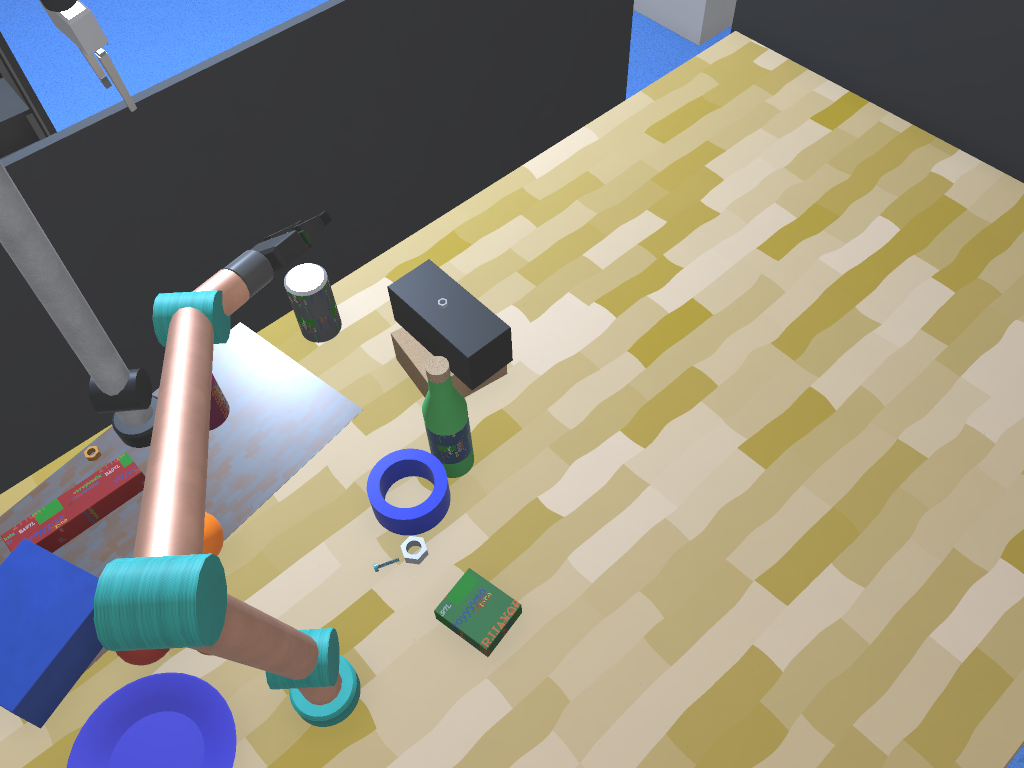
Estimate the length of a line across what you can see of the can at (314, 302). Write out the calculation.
Physical size ≈ 6.3 cm
Endpoints: (293, 309), (333, 296)
Size in the image = √((333 − 293)² + (309 − 296)²) = 42 px
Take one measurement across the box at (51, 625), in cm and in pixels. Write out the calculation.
Physical size ≈ 19.6 cm
Endpoints: (51, 553), (51, 714)
Size in the image = 714 − 553 = 161 px
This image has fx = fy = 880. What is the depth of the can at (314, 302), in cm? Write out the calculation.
Depth = focal length × physical size ÷ size in the image = 880 × 6.3 ÷ 42 = 132.0 cm
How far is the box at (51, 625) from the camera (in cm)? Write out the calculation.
Depth = focal length × physical size ÷ size in the image = 880 × 19.6 ÷ 161 = 107.1 cm
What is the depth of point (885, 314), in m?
1.402
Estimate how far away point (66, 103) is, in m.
2.919
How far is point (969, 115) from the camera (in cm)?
156.9
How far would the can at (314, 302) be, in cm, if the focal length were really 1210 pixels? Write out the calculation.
Depth = focal length × physical size ÷ size in the image = 1210 × 6.3 ÷ 42 = 181.5 cm
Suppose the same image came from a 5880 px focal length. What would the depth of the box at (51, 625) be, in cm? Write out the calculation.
Depth = focal length × physical size ÷ size in the image = 5880 × 19.6 ÷ 161 = 715.8 cm
